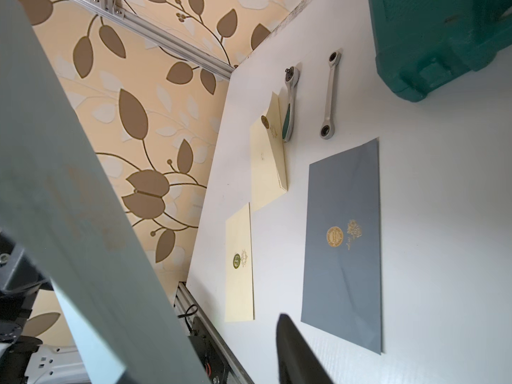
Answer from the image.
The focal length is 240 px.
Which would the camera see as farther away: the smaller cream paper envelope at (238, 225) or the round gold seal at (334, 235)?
the smaller cream paper envelope
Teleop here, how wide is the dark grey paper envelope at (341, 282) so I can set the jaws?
10.0 cm
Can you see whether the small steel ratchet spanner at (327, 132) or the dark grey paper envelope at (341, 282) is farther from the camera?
the small steel ratchet spanner
